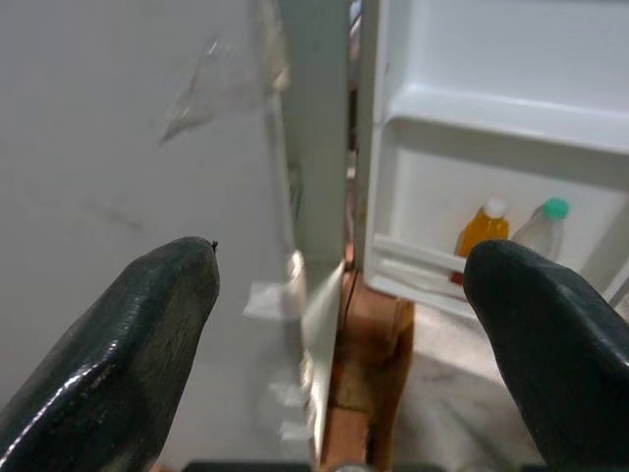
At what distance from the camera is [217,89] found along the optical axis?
0.569ft

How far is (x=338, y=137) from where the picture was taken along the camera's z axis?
0.595 m

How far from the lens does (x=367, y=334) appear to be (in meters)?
0.830

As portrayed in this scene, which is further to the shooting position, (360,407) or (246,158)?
(360,407)

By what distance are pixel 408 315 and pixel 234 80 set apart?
34.77 inches

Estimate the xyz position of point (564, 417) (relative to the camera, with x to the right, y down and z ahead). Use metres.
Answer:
(0.042, 0.031, 0.068)

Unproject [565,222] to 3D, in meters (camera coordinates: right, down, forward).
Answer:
(0.343, -0.017, 0.554)

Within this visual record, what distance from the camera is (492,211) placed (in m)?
0.554

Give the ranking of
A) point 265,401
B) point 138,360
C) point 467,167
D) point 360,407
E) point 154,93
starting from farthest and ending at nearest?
point 360,407 → point 467,167 → point 265,401 → point 154,93 → point 138,360

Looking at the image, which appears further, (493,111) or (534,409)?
(493,111)

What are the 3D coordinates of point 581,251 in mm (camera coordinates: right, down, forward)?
(379, 24, 576)

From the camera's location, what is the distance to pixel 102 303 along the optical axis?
0.220 ft

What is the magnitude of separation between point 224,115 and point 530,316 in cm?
15.0

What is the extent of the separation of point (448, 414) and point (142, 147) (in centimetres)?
85.6

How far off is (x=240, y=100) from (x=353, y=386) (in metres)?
0.810

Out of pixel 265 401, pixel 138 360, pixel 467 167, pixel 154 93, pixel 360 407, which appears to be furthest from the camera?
pixel 360 407

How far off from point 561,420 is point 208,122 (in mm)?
169

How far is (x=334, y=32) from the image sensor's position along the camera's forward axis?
499 millimetres

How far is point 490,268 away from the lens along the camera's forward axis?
93 mm

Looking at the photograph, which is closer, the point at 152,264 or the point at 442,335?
the point at 152,264

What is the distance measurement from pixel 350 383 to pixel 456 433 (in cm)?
23.5

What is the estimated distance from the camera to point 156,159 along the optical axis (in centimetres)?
20.0

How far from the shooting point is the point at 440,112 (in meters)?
0.515
